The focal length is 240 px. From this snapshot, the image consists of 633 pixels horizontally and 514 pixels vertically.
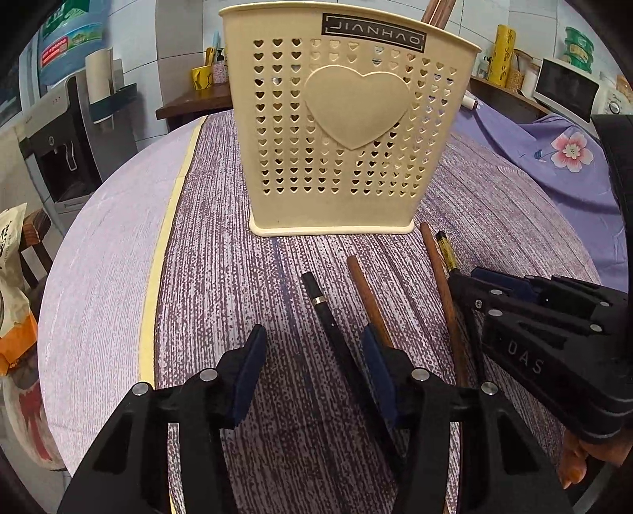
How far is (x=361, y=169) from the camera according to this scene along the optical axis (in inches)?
5.53

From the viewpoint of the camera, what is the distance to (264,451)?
8.9 cm

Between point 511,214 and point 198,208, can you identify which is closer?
point 198,208

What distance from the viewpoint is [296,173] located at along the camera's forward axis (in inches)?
5.55

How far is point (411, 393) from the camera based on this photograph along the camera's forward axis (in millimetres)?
68

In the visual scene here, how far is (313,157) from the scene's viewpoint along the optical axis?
0.132m

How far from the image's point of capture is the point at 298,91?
9.9 centimetres

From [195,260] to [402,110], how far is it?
164 millimetres

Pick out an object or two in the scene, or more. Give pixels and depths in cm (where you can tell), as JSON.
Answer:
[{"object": "water dispenser", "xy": [63, 131]}, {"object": "silver band", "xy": [319, 300]}, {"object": "floral purple cloth", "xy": [554, 157]}, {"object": "brown chopstick", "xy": [367, 297], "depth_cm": 14.4}, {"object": "cream perforated utensil holder", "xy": [344, 131], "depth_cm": 11.8}]

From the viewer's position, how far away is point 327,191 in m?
0.153

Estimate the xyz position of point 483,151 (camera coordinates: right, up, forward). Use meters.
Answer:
(0.354, 0.243, 0.380)

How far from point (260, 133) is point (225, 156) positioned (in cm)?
17.5

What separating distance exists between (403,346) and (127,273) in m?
0.201

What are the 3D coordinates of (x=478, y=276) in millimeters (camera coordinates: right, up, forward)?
(111, -7, 139)

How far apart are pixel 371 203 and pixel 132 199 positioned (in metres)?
0.246

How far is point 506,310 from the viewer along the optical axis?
82 mm

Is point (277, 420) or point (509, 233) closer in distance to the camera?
point (277, 420)

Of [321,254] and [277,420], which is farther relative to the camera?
[321,254]
